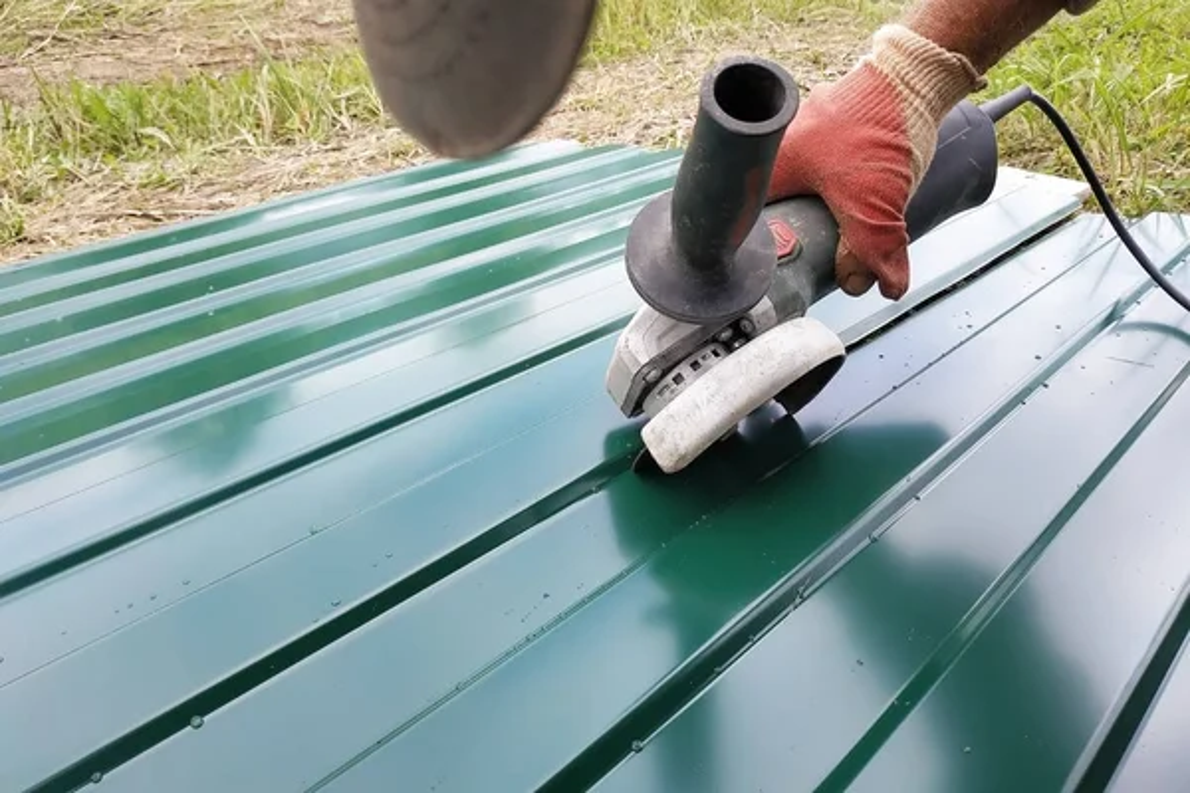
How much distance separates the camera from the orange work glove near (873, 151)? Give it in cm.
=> 67.2 cm
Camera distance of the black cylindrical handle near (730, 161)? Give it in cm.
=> 58.9 cm
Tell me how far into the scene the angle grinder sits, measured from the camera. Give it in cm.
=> 65.9 cm
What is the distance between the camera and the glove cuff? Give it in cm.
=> 67.2 cm
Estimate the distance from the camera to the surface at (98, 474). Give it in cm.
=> 71.5 cm
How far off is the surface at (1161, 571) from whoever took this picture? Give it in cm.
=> 62.8 cm
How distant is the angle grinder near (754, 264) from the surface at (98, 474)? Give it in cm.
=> 36.8 cm
